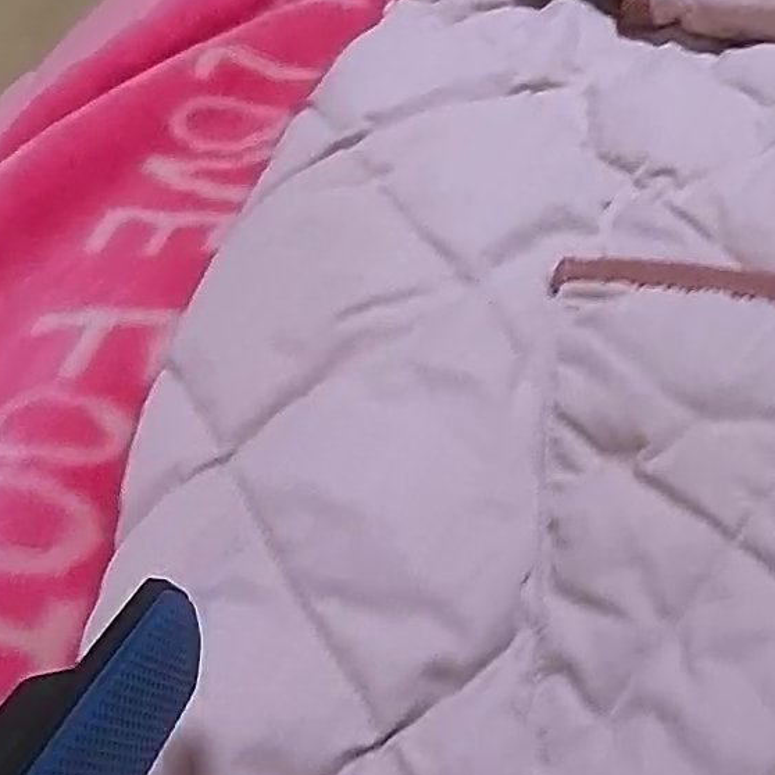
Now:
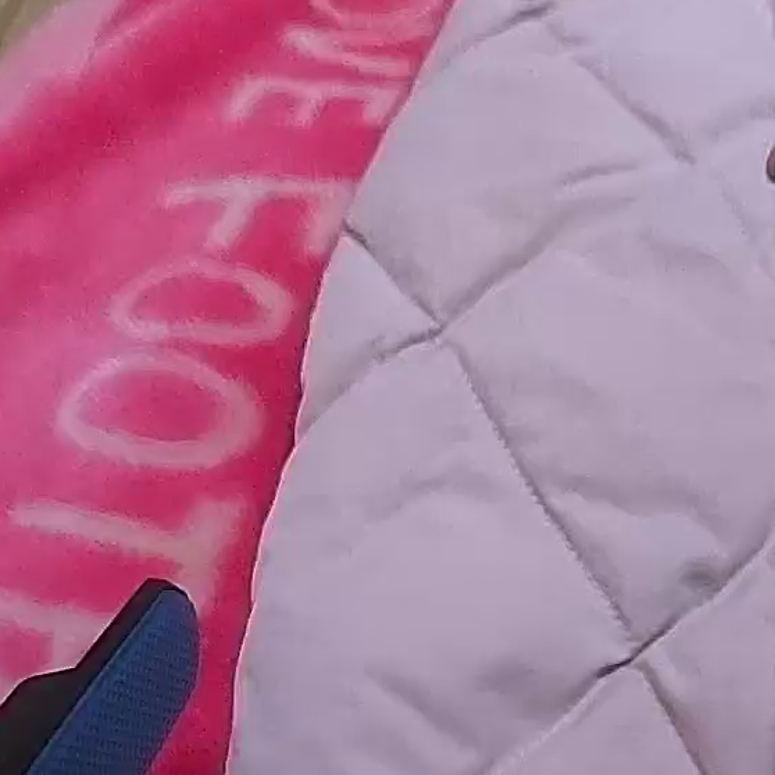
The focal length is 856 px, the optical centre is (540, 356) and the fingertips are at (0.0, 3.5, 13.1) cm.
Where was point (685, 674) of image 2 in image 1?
[430, 757]
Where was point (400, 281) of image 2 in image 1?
[201, 410]
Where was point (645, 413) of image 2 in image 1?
[395, 527]
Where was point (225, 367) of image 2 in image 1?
[73, 484]
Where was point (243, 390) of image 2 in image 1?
[86, 505]
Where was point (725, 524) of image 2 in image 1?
[466, 626]
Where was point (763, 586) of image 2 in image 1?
[506, 680]
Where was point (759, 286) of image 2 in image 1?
[525, 401]
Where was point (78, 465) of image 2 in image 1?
out of view
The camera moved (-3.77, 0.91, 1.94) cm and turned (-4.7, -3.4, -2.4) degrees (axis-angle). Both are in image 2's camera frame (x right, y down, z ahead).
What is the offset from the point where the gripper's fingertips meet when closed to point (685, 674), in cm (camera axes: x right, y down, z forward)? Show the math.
Match in image 1: (430, 757)
Lens distortion: too large to triangulate
Estimated depth ~ 12.8 cm
Right of the camera ~ 2.3 cm
Down from the camera ~ 5.1 cm
From the fingertips = (right, down, depth) - fingertips = (2.3, 5.1, 12.8) - (0.0, 3.5, 13.1) = (2.3, 1.6, -0.3) cm
Would the fingertips close on that exact spot? maybe
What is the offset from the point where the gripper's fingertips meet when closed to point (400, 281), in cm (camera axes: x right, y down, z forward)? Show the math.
Match in image 1: (201, 410)
Lens distortion: too large to triangulate
Estimated depth ~ 16.5 cm
Right of the camera = (x - centre x) * depth / focal length = (400 - 540) * 16.5 / 856 = -2.7 cm
Down from the camera = (y - centre y) * depth / focal length = (281 - 356) * 16.5 / 856 = -1.4 cm
From the fingertips = (right, down, depth) - fingertips = (-2.7, -1.4, 16.5) - (0.0, 3.5, 13.1) = (-2.7, -4.9, 3.4) cm
Would the fingertips close on that exact spot? no
